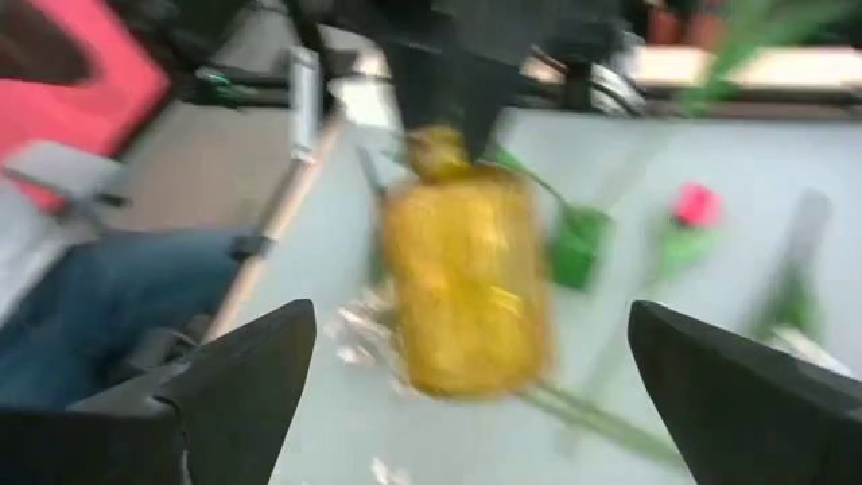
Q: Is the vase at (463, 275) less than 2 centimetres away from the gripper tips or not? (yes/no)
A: No.
